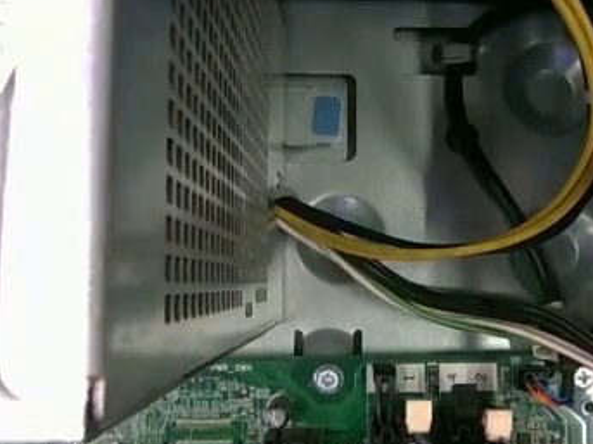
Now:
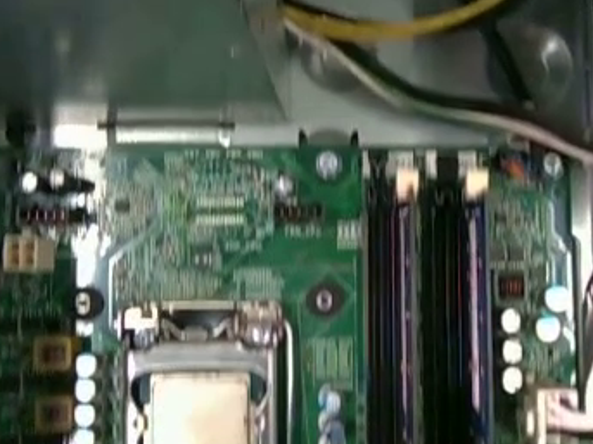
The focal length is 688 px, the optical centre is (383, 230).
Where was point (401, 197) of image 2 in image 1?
[412, 430]
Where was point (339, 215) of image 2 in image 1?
[340, 438]
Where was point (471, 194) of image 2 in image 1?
[492, 435]
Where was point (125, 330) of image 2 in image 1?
out of view
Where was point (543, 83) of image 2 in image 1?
[572, 265]
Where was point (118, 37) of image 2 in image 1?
hidden
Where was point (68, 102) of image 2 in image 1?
hidden
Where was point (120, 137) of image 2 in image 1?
hidden
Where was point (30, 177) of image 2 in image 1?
out of view
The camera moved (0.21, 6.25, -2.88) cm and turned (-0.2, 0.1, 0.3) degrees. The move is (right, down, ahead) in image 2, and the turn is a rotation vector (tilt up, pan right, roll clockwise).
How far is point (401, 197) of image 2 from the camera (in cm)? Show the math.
Match in image 1: (412, 430)
Lens distortion: small
Corrected for the turn = (412, 430) rotated by (0.2, -0.1, -0.3) degrees = (412, 427)
Shift in y = 427 − 197 = 230 px
Pixels from centre = 427 − 230 = 197 px
Depth = (focal length × move down − pixels from centre × move ahead) ÷ shift = (688 × 6.25 − 197 × (-2.88)) ÷ 230 = (4300 − (-567.36)) ÷ 230 = 4867.36 ÷ 230 = 21.2 cm
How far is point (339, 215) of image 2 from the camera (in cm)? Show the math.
Match in image 1: (340, 438)
Lens distortion: small
Corrected for the turn = (340, 438) rotated by (0.2, -0.1, -0.3) degrees = (340, 436)
Shift in y = 436 − 215 = 221 px
Pixels from centre = 436 − 230 = 206 px
Depth = (focal length × move down − pixels from centre × move ahead) ÷ shift = (688 × 6.25 − 206 × (-2.88)) ÷ 221 = (4300 − (-593.28)) ÷ 221 = 4893.28 ÷ 221 = 22.1 cm
